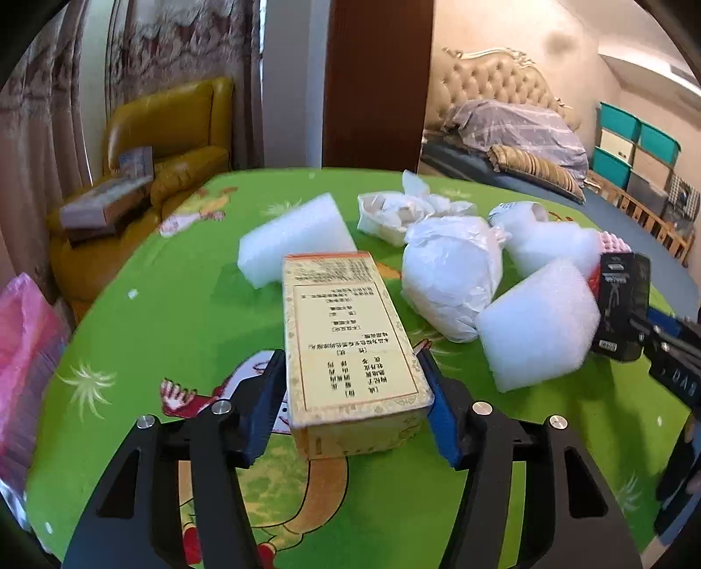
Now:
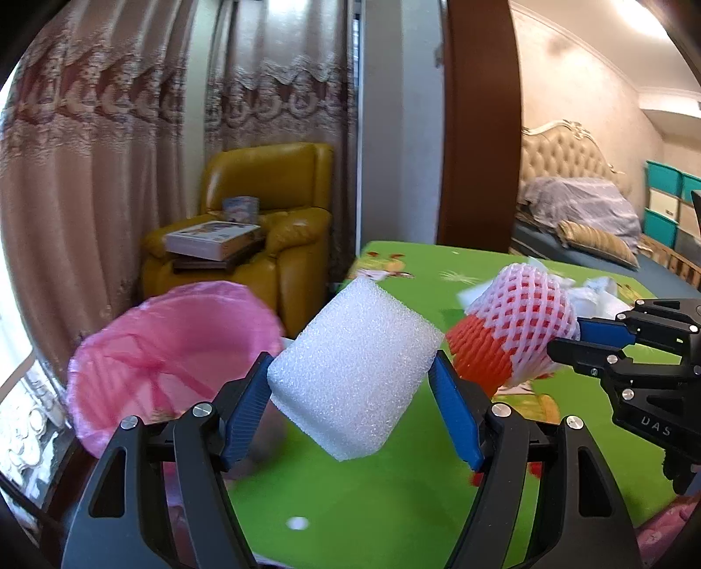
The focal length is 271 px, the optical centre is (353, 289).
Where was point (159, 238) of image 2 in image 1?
[57, 215]
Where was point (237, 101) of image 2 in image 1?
[137, 52]
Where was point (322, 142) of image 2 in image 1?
[222, 76]
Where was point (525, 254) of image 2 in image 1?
[447, 176]
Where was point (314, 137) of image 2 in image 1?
[215, 72]
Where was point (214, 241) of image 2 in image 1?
[98, 206]
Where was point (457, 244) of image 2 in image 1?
[347, 166]
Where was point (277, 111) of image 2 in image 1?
[177, 54]
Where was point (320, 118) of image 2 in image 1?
[222, 53]
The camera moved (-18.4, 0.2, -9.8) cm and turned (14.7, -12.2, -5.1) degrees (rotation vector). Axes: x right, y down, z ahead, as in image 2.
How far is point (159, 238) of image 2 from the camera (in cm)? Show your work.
Match in image 1: (57, 215)
Lens distortion: too large to triangulate
Estimated depth ≈ 95.5 cm
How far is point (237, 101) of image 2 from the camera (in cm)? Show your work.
Match in image 1: (137, 52)
Lens distortion: too large to triangulate
Estimated depth ≈ 142.6 cm
